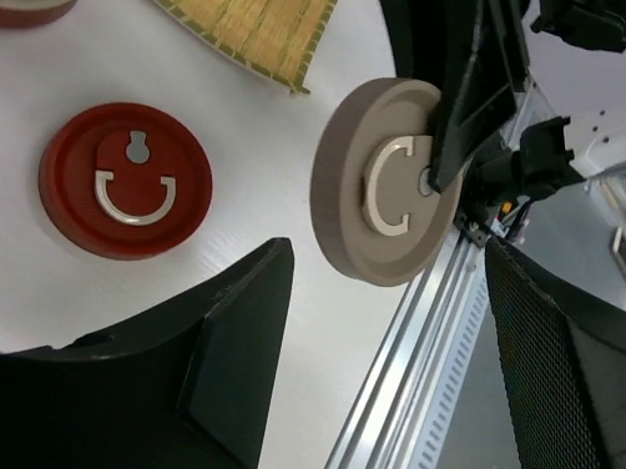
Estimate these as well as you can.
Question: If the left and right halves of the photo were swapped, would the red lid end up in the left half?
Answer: no

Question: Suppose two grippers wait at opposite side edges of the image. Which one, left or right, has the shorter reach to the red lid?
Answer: left

